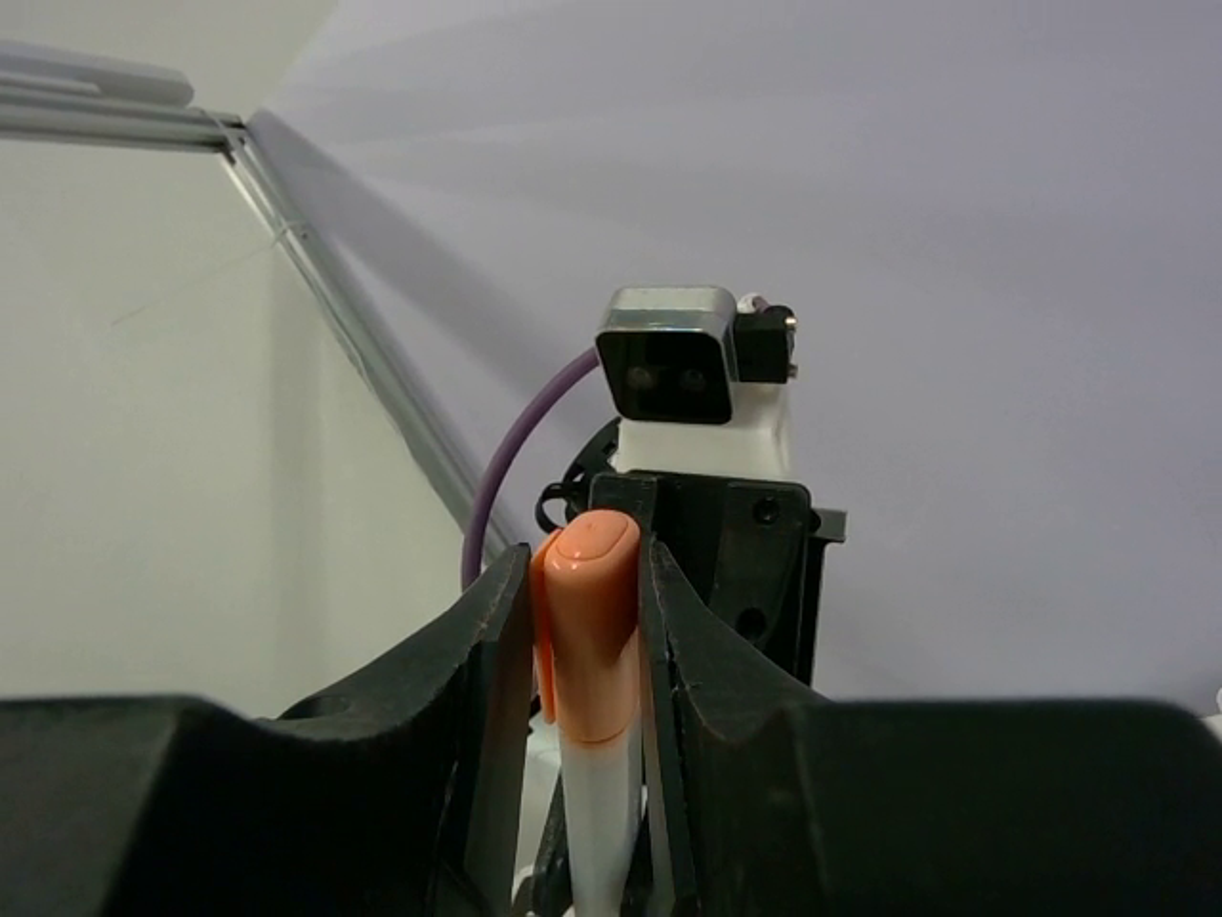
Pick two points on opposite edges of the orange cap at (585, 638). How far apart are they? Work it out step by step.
Real size ≈ 4.3 cm
Endpoints: (585, 514), (585, 742)
Size in pixels = 742 − 514 = 228 px
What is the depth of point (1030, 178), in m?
0.528
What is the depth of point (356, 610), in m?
0.959
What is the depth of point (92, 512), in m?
0.993
